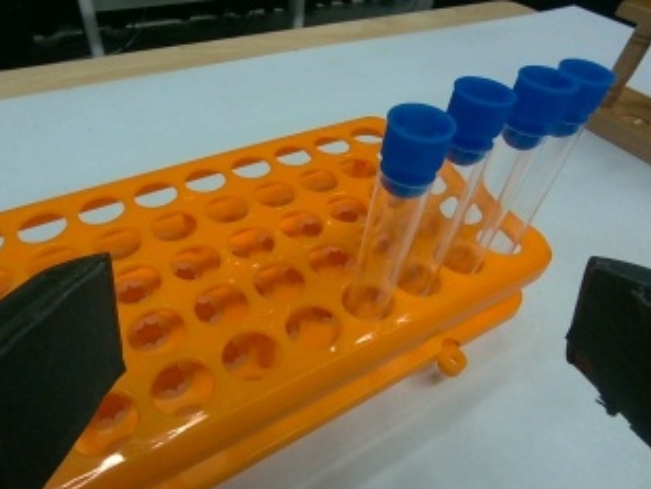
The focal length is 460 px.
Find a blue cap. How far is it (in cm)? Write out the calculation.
Location: (419, 132)
Opposite edges: (407, 195), (424, 106)
Apparent size = sqrt((424 - 407)^2 + (195 - 106)^2) = 91 px
Real size ≈ 2.1 cm
Distance from the camera = focal length * real size / apparent size = 460 * 2.1 / 91 = 10.6 cm
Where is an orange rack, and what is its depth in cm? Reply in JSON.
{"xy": [227, 229], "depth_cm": 18.1}
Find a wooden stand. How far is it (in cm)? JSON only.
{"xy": [635, 121], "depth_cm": 34.1}
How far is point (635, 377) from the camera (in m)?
0.07
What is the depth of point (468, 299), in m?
0.17
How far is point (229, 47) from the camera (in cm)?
46.9
